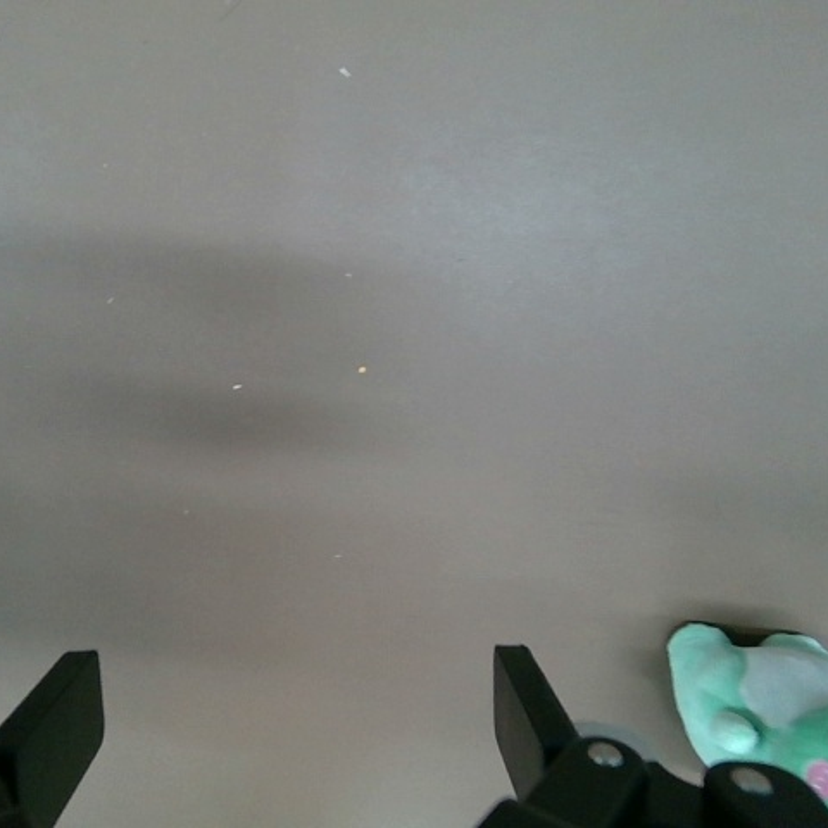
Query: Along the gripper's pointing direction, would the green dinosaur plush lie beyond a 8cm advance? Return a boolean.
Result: true
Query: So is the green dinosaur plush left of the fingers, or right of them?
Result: right
